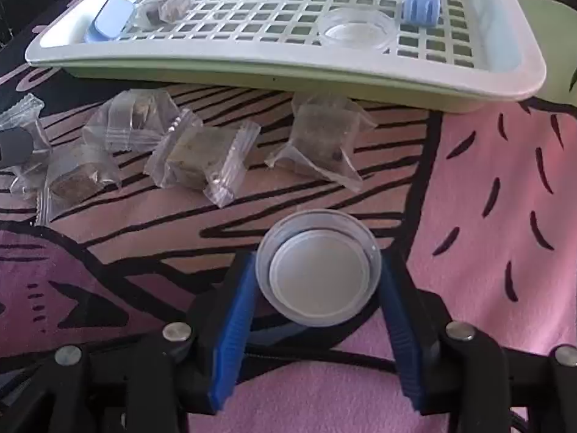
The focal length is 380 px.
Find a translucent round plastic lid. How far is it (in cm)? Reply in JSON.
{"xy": [320, 270], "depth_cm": 12.5}
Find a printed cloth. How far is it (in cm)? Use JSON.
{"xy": [506, 191], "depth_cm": 14.6}
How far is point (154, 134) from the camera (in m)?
0.155
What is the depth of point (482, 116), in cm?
17.5
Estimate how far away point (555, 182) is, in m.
0.146
